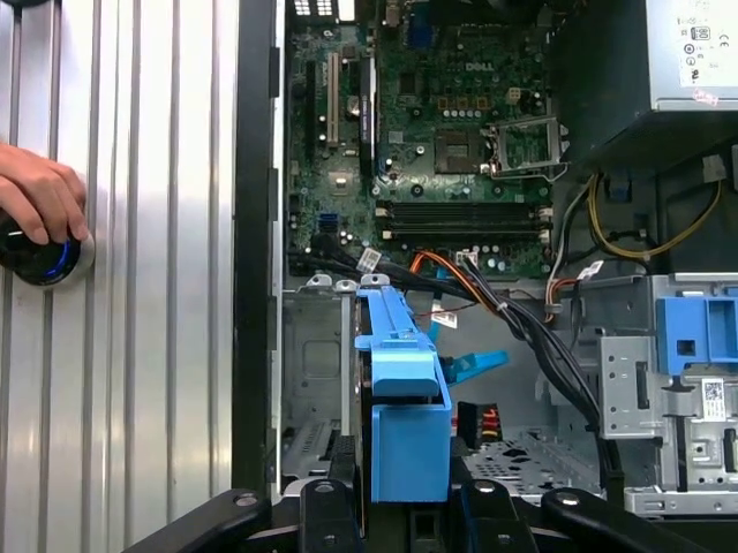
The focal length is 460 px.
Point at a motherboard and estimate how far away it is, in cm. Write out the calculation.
Position in the image: (423, 129)
Opposite edges: (291, 134), (557, 144)
Apparent size = √((557 − 291)² + (144 − 134)²) = 266 px
Physical size ≈ 24.2 cm
Distance from the camera = focal length × physical size ÷ apparent size = 460 × 24.2 ÷ 266 = 41.8 cm
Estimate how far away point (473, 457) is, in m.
0.370
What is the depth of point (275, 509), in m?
0.112
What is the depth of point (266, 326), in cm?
26.2
